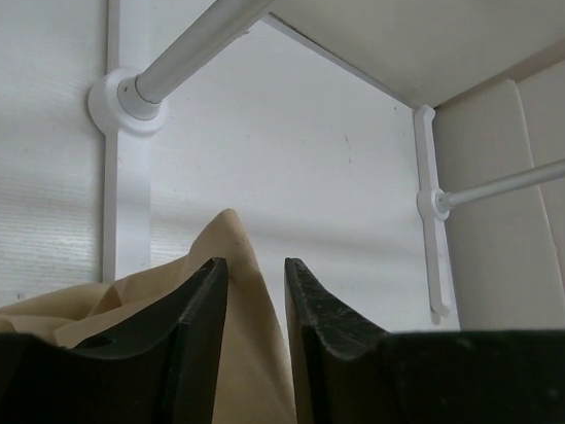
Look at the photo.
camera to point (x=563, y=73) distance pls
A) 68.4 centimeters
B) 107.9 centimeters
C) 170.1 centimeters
A)
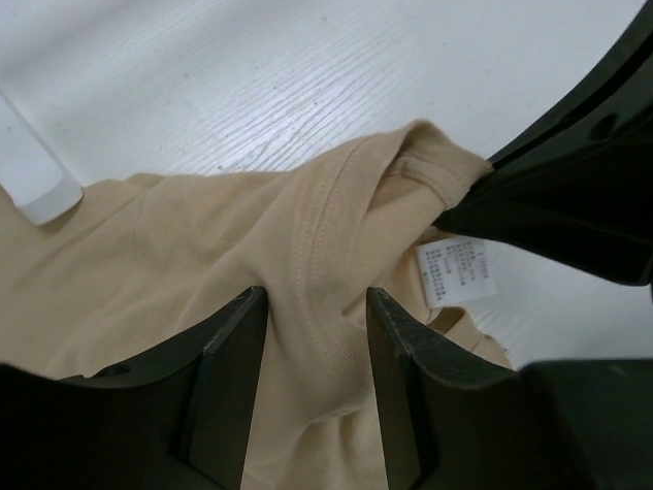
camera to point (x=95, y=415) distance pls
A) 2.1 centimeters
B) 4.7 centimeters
B)
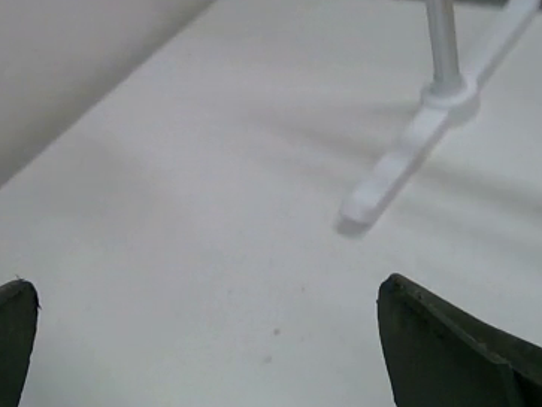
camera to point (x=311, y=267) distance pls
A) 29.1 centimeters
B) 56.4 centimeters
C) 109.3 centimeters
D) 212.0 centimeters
B)
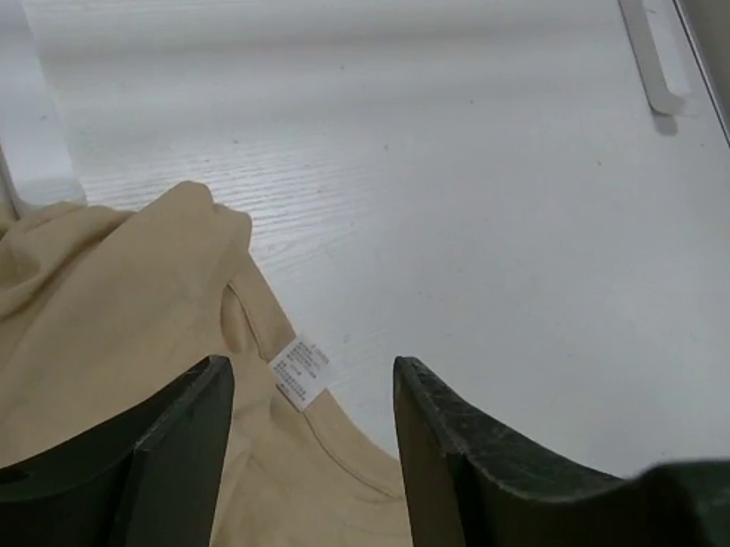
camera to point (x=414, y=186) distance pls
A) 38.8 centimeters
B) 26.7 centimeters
A)
